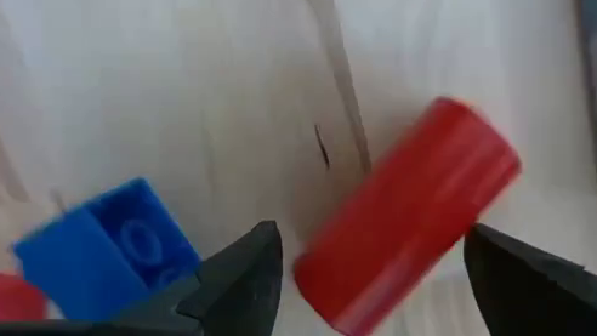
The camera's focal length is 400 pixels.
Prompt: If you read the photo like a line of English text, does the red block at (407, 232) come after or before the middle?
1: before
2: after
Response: 2

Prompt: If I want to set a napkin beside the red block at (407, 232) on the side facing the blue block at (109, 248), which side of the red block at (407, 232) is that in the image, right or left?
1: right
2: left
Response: 2

